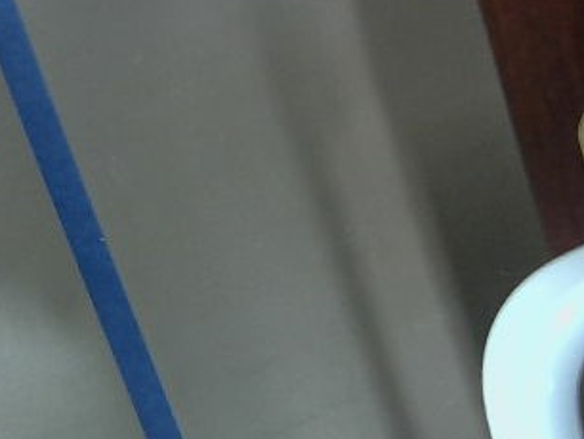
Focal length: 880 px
measured depth of point (111, 350) (centimeters): 26
point (363, 128) observed depth (centimeters): 28
distance from point (350, 270) to point (365, 46) (centimeters): 7
estimated depth of point (365, 46) (centimeters): 28
point (424, 434) to point (363, 128) straight line (centimeters): 10
